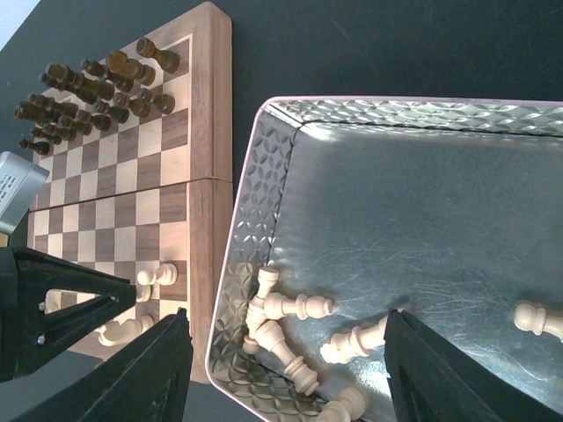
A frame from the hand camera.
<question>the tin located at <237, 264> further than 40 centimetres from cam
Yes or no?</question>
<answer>No</answer>
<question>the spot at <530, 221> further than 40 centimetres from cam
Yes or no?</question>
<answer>No</answer>
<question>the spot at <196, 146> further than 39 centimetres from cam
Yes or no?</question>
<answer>No</answer>
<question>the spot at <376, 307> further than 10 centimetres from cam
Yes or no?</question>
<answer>Yes</answer>
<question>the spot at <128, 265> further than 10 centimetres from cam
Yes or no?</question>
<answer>Yes</answer>
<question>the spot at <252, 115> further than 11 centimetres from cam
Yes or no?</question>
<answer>Yes</answer>
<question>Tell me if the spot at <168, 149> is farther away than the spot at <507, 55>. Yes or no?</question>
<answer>Yes</answer>
